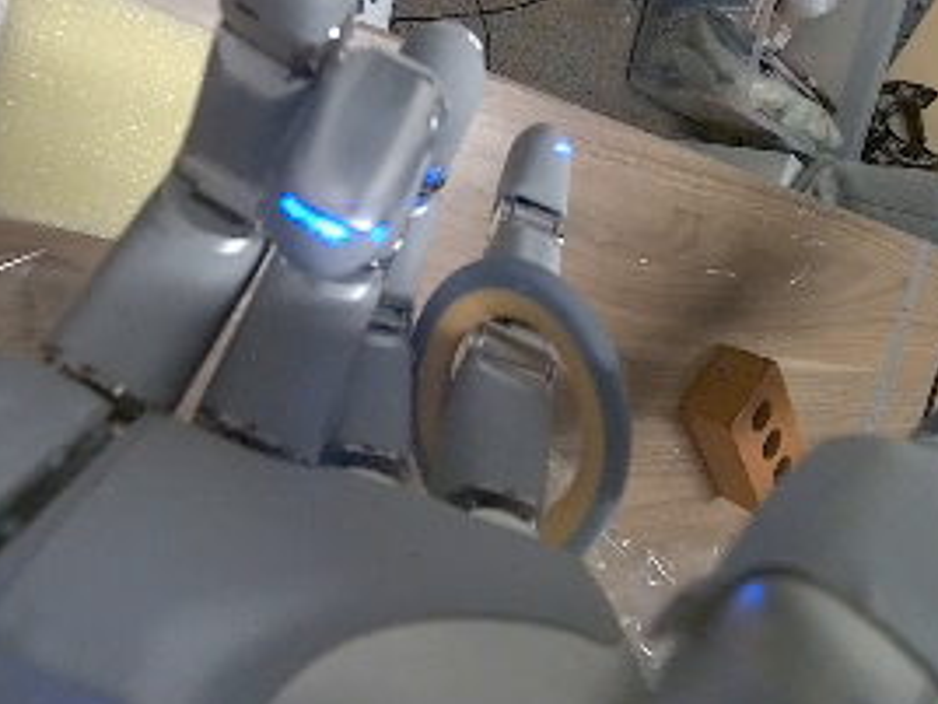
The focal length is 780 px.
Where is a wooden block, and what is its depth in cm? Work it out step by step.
Location: (733, 408)
Opposite edges: (699, 444), (788, 404)
Apparent size = sqrt((788 - 699)^2 + (444 - 404)^2) = 98 px
Real size: about 6.3 cm
Depth = focal length * real size / apparent size = 780 * 6.3 / 98 = 50.1 cm
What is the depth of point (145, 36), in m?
0.249
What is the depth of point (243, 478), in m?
0.073
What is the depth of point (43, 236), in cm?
26.0
